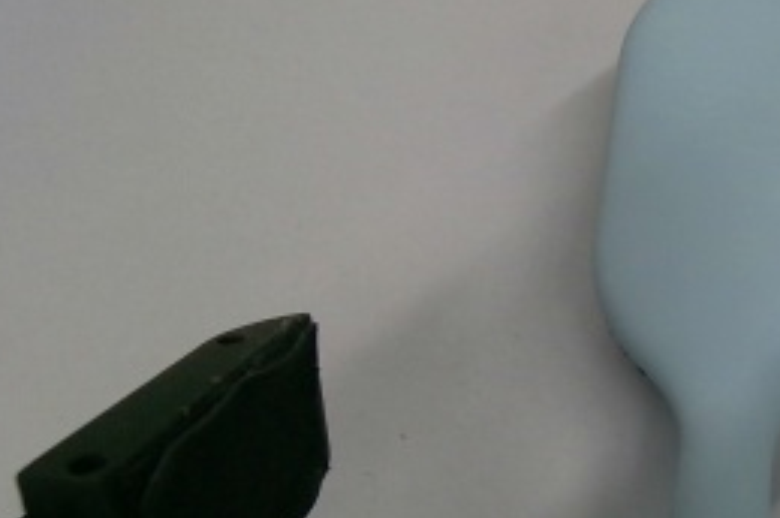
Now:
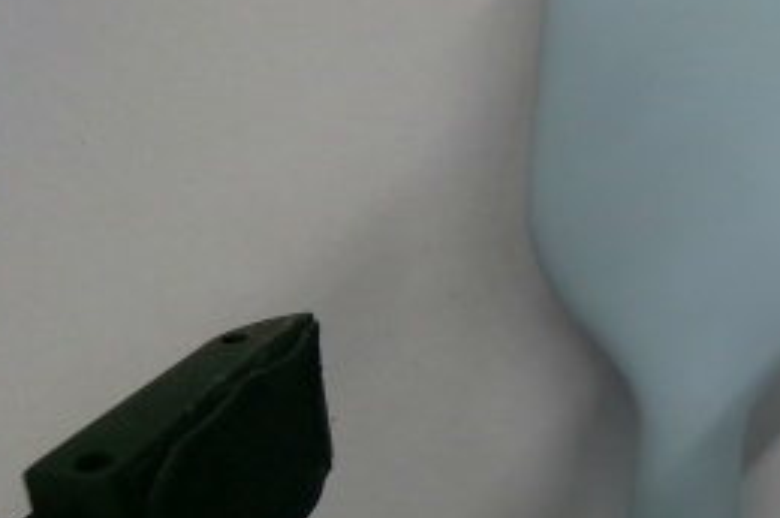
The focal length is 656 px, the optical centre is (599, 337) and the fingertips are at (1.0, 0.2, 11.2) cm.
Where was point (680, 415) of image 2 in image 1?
[716, 424]
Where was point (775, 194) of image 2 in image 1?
out of view
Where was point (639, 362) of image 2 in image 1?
[685, 382]
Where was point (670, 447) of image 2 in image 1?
[707, 452]
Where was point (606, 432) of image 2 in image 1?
[651, 465]
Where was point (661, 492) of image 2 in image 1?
[698, 494]
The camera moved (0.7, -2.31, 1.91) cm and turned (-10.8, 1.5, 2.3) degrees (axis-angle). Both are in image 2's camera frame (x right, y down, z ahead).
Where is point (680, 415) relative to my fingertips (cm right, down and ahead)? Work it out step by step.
Match in image 1: (716, 424)
Lens distortion: small
With the camera's turn undone = (716, 424) rotated by (10.8, -1.5, -2.3) degrees = (699, 295)
Disparity in y = 295 - 415 = -120 px
Pixels from centre = 295 - 337 = -42 px
Depth = (focal length × move down - pixels from centre × move ahead) / disparity = (656 × (-2.31) - (-42) × 1.91) / (-120) = (-1515.36 - (-80.22)) / (-120) = -1435.14 / (-120) = 12.0 cm
Right of the camera = (x - centre x) × depth / focal length = (680 - 599) × 12.0 / 656 = 1.5 cm
Down from the camera = (y - centre y) × depth / focal length = (415 - 337) × 12.0 / 656 = 1.4 cm
From the fingertips = (right, down, depth) - fingertips = (1.5, 1.4, 12.0) - (1.0, 0.2, 11.2) = (0.5, 1.2, 0.8) cm
Would the fingertips close on that exact spot? maybe
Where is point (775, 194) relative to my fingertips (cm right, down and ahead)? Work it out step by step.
Match in image 1: out of view, so can't triangulate
Depth by eye ≈ 12.4 cm
Right of the camera = (x - centre x) × depth / focal length = (775 - 599) × 12.4 / 656 = 3.3 cm
Down from the camera = (y - centre y) × depth / focal length = (194 - 337) × 12.4 / 656 = -2.7 cm
From the fingertips = (right, down, depth) - fingertips = (3.3, -2.7, 12.4) - (1.0, 0.2, 11.2) = (2.3, -2.9, 1.2) cm
Would the fingertips close on that exact spot? no
